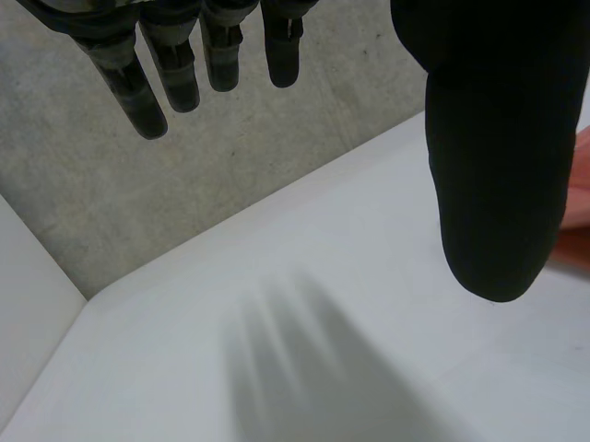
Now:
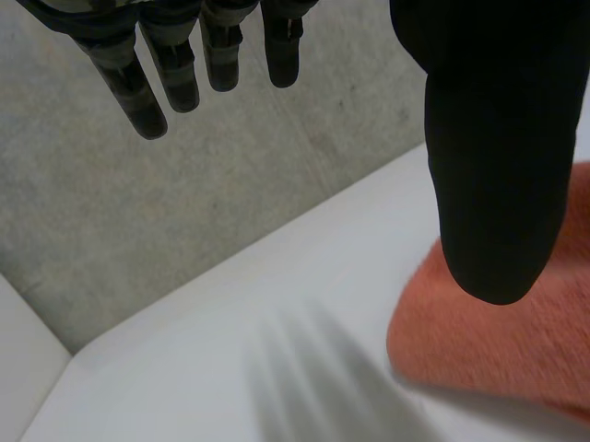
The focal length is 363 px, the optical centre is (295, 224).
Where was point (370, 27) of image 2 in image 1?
out of view
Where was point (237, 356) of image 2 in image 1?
[271, 281]
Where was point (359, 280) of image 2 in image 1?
[397, 209]
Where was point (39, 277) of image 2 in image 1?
[53, 219]
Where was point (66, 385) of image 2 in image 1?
[86, 322]
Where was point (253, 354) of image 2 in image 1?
[289, 278]
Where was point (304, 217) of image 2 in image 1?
[324, 168]
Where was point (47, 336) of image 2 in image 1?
[62, 279]
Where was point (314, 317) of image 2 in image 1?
[353, 242]
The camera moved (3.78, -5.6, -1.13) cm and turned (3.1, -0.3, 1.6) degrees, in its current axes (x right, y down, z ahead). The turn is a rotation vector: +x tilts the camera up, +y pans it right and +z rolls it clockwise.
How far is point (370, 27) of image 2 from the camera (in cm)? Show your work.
Same point in image 1: out of view, so can't triangulate
Depth by eye ≈ 68.8 cm
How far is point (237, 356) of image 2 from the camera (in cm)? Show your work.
Same point in image 1: (271, 281)
Lens distortion: small
Without the rotation = (271, 281) rotated by (-3.1, 0.3, -1.6) degrees = (275, 302)
Parallax in y = 302 - 356 = -54 px
Pixels from centre = 302 - 224 = 78 px
Depth = (focal length · move down - pixels from centre · move ahead) / parallax = (363 · (-5.6) - 78 · (-1.13)) / (-54) = (-2032.8 - (-88.14)) / (-54) = -1944.66 / (-54) = 36.0 cm
